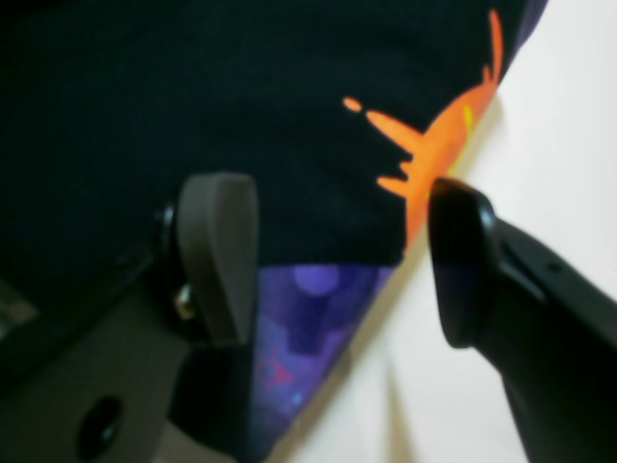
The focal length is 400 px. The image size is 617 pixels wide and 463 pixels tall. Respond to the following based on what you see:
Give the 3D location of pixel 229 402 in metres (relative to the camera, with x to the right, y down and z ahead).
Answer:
(-0.025, 0.055, 0.130)

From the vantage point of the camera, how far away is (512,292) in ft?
0.24

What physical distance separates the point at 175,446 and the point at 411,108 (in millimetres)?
154

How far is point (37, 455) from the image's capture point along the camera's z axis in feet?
0.18

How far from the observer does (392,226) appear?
0.13m

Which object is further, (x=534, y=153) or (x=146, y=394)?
(x=534, y=153)

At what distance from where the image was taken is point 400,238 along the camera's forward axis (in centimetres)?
13.5

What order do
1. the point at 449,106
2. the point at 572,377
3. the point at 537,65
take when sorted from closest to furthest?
1. the point at 572,377
2. the point at 449,106
3. the point at 537,65

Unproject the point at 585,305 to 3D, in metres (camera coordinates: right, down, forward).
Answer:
(0.044, 0.012, 0.060)

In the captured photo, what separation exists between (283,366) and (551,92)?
181mm

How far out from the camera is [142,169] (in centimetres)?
15.5

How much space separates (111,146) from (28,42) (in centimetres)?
6.1

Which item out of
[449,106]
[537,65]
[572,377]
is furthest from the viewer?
[537,65]

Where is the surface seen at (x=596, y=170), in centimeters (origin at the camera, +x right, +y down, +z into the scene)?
(13.8, -2.9, 18.0)

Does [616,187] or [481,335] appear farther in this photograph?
[616,187]

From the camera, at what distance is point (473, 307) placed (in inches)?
3.29

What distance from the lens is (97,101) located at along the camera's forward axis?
0.16 m

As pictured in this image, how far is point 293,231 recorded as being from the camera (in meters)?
0.13

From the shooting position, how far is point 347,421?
0.513ft

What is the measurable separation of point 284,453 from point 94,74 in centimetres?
16.7

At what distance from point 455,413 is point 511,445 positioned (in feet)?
0.09

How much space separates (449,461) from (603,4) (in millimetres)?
241

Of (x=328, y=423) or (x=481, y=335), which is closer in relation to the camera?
(x=481, y=335)
